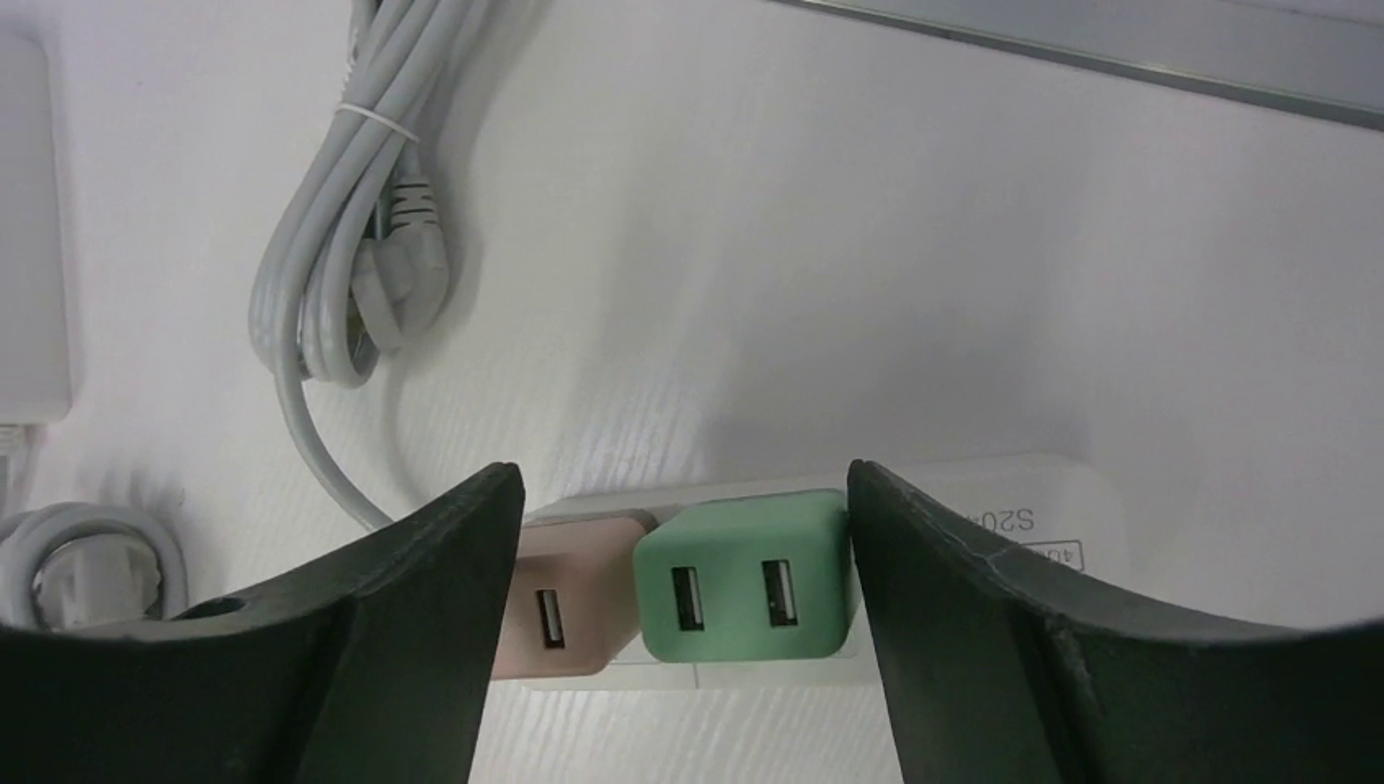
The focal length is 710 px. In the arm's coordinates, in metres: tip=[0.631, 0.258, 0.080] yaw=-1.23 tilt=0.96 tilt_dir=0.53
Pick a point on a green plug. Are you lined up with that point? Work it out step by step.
Green plug: at (741, 579)
Going straight down, the gripper lands at: (735, 461)
Offset right in the picture ≈ 0.016 m
Offset up in the picture ≈ -0.017 m
Picture right, in the arm's axes = (cos(yaw), sin(yaw)) = (cos(-1.23), sin(-1.23)) = (0.334, -0.942)
Picture up, in the arm's axes = (-sin(yaw), cos(yaw)) = (0.942, 0.334)
Move = offset right × picture right + offset up × picture up = 0.016 × (0.334, -0.942) + (-0.017) × (0.942, 0.334) = (-0.011, -0.021) m
Target = tip + move = (0.631, 0.258) + (-0.011, -0.021) = (0.620, 0.237) m
Distance to move = √((-0.011)² + (-0.021)²) = 0.024 m
Lined up (within 0.02 m)? 0.024 ≥ 0.02, so no
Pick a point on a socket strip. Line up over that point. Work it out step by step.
Socket strip: at (1012, 508)
Going straight down, the gripper lands at: (735, 461)
Offset right in the picture ≈ 0.070 m
Offset up in the picture ≈ -0.009 m
Picture right, in the arm's axes = (cos(yaw), sin(yaw)) = (cos(-1.23), sin(-1.23)) = (0.334, -0.942)
Picture up, in the arm's axes = (-sin(yaw), cos(yaw)) = (0.942, 0.334)
Move = offset right × picture right + offset up × picture up = 0.070 × (0.334, -0.942) + (-0.009) × (0.942, 0.334) = (0.015, -0.069) m
Target = tip + move = (0.631, 0.258) + (0.015, -0.069) = (0.646, 0.189) m
Distance to move = √(0.015² + (-0.069)²) = 0.071 m
Lined up before moving (within 0.02 m)? 0.071 ≥ 0.02, so no
